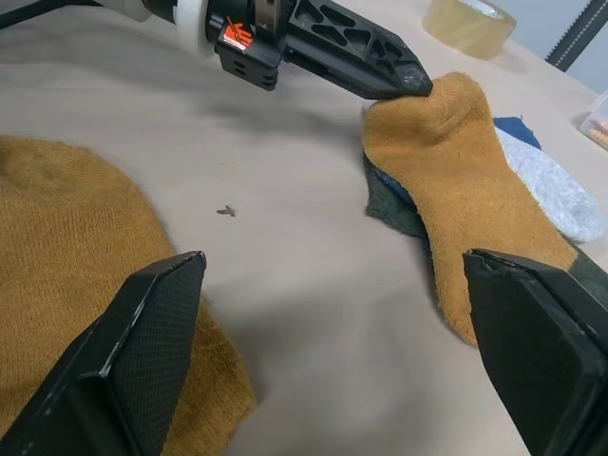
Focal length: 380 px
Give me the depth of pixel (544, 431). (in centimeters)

6.6 centimeters

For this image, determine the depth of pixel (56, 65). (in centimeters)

20.6 centimeters

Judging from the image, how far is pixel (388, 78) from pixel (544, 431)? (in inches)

6.0 inches

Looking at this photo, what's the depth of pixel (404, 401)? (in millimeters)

136 millimeters

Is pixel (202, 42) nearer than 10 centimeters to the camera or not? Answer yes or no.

No

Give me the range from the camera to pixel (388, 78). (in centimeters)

17.6 centimeters

